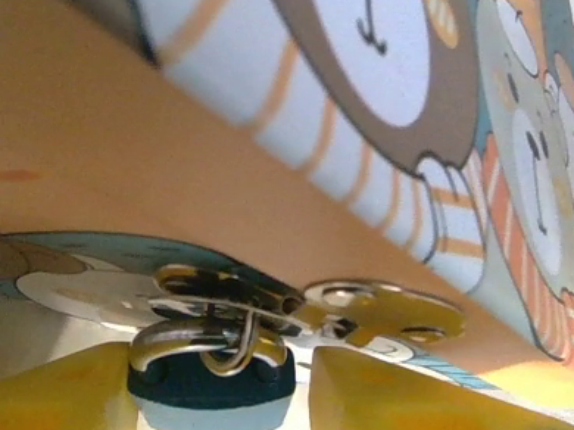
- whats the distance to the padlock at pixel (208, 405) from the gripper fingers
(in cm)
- 1.1 cm
